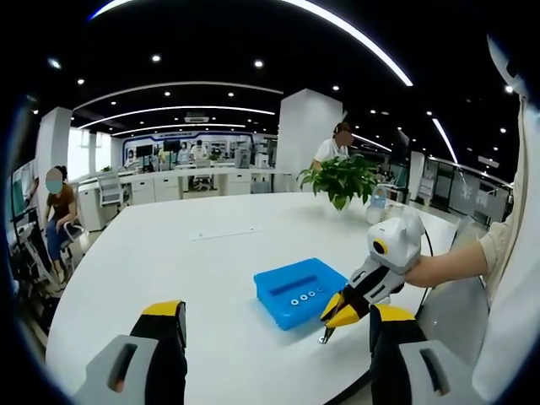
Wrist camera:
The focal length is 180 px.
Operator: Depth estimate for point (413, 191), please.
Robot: 487.2 centimeters
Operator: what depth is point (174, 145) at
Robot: 404.6 centimeters
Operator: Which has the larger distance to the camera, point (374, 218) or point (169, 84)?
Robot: point (169, 84)
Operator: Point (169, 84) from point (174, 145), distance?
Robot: 211.0 centimeters
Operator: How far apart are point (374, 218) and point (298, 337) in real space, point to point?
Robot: 72.1 centimeters
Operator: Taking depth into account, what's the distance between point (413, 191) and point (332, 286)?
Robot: 648.3 centimeters
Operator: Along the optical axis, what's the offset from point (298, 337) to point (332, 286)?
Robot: 10.8 centimeters
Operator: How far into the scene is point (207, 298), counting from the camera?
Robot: 32.0 centimeters
